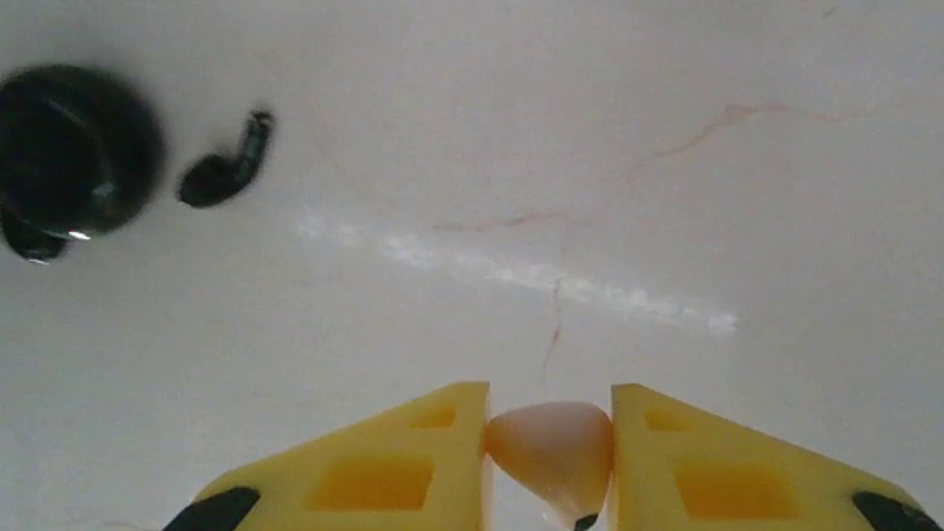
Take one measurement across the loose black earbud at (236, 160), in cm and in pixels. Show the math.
Physical size ≈ 3.0 cm
Edges: (189, 203), (275, 126)
Size in pixels = √((275 − 189)² + (203 − 126)²) = 115 px
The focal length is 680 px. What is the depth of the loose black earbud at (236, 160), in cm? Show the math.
Depth = focal length × physical size / size in pixels = 680 × 3.0 / 115 = 17.7 cm
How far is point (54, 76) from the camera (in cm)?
17.4
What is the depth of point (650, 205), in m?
0.167
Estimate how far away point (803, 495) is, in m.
0.063
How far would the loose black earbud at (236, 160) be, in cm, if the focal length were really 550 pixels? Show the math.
Depth = focal length × physical size / size in pixels = 550 × 3.0 / 115 = 14.3 cm
